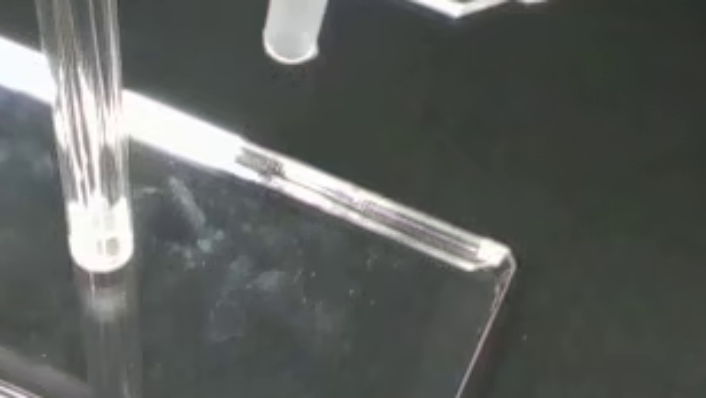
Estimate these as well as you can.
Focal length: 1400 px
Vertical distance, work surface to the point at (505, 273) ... 0.0 cm.
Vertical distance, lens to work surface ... 32.0 cm.
